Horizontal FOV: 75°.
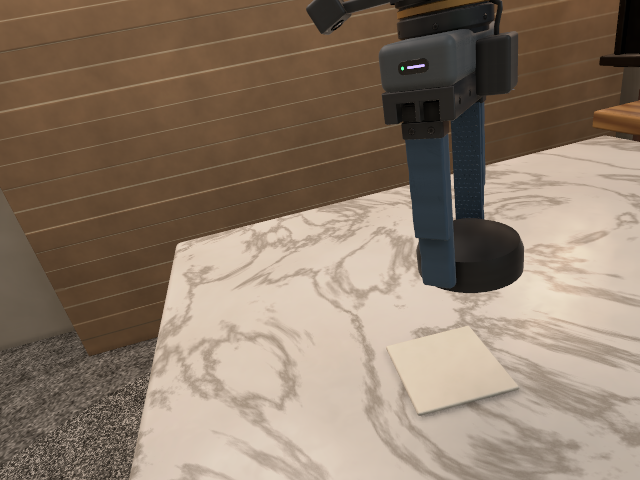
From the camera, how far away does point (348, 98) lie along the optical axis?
1.749 metres

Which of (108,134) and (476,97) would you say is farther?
(108,134)

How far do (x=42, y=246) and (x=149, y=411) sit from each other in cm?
152.0

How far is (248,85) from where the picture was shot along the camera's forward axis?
164.2 cm

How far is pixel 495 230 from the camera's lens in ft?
1.116

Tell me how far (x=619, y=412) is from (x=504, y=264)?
0.691 ft

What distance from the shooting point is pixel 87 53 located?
148.2 cm

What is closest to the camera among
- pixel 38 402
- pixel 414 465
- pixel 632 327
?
pixel 414 465

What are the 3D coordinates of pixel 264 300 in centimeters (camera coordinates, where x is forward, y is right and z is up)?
(67.6, -8.9, -9.7)

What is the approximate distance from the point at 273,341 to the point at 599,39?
7.071 ft

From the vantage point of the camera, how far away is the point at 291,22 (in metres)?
1.592

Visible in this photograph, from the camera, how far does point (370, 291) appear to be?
0.645 metres

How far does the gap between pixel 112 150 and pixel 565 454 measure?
1699 mm

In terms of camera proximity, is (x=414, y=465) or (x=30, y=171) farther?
(x=30, y=171)

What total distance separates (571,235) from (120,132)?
154.1cm

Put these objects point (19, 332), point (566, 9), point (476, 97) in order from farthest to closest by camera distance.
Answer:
1. point (19, 332)
2. point (566, 9)
3. point (476, 97)

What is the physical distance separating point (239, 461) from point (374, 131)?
1606 mm

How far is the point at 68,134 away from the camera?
61.59 inches

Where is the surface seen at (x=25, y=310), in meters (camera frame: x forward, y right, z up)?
(2.061, -1.447, -0.346)

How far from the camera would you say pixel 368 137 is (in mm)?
1833

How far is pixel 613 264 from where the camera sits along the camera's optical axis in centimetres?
59.7

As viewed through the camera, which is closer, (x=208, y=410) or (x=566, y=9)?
(x=208, y=410)

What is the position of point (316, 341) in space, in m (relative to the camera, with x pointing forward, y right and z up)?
(0.560, -0.005, -0.136)
